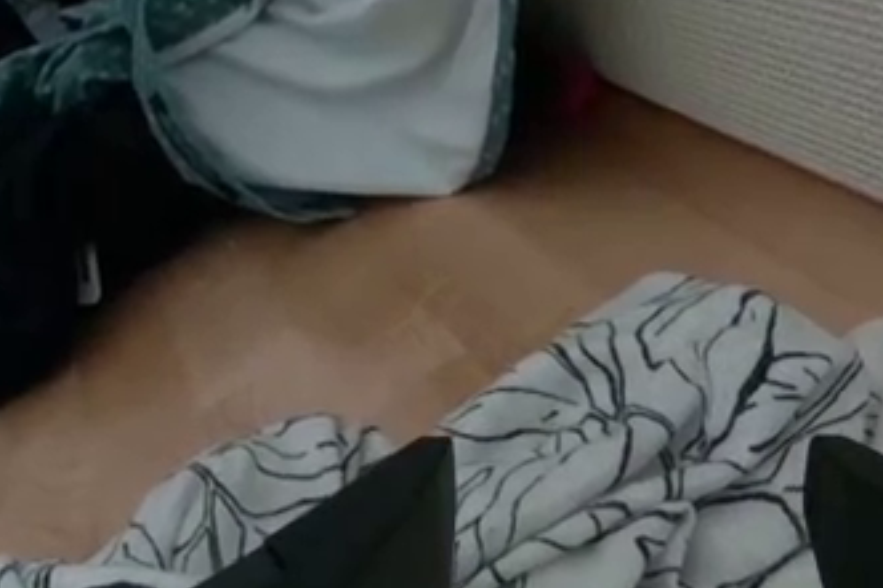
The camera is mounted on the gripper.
Query: What is the projected distance from the fingertips to the leaf-patterned white garment at <631, 560> along the approach direction in inches?
Result: 1.2 in
